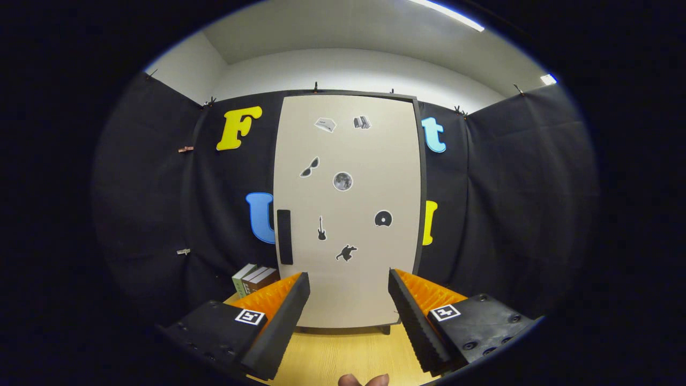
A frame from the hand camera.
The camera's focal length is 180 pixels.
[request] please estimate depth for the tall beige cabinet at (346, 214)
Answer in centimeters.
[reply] From where the picture was taken, the tall beige cabinet at (346, 214) is about 36.2 cm away.
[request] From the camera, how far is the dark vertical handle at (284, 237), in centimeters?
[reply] The dark vertical handle at (284, 237) sits 33.9 cm from the camera.
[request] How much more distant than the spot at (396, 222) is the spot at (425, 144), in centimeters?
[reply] Relative to the camera, the spot at (425, 144) is deeper than the spot at (396, 222) by 60.3 cm.
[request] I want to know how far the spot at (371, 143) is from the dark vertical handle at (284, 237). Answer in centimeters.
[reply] Going straight from the spot at (371, 143) to the dark vertical handle at (284, 237) covers 29.5 cm.
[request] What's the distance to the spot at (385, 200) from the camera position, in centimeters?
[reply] The camera is separated from the spot at (385, 200) by 37.4 cm.
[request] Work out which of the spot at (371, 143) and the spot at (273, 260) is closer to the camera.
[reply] Measured from the camera, the closer of the spot at (371, 143) and the spot at (273, 260) is the spot at (371, 143).
